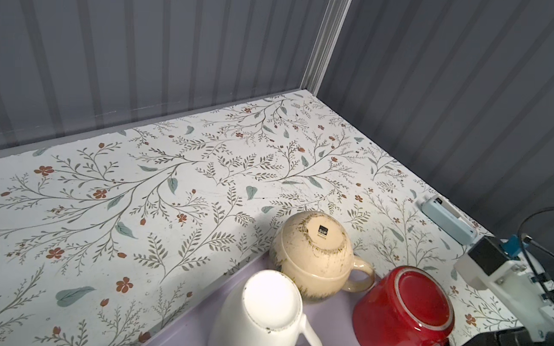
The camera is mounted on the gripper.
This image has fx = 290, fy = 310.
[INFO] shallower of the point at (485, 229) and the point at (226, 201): the point at (226, 201)
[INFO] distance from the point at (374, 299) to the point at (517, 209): 47.5 centimetres
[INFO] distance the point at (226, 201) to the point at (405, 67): 50.5 centimetres
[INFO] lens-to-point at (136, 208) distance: 38.7 centimetres
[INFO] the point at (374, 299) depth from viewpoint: 31.8 centimetres
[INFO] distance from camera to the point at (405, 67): 66.4 centimetres
